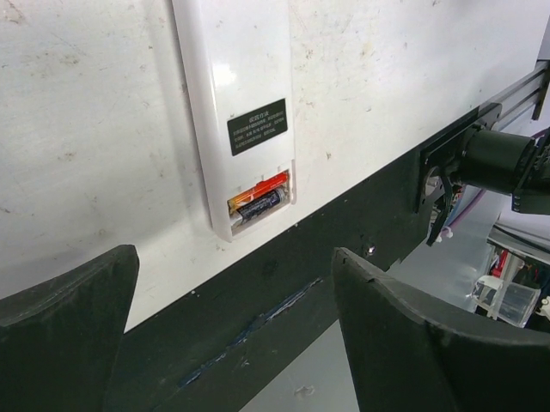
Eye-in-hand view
A curtain is raised over the photo from its bottom edge. Which of the orange battery seen at (265, 186) or the small black label seen at (259, 124) gets covered first?
A. the small black label
B. the orange battery
B. the orange battery

Rotate this image 180 degrees: would the small black label seen at (259, 124) then appear lower than the orange battery seen at (265, 186)?
A. yes
B. no
A. yes

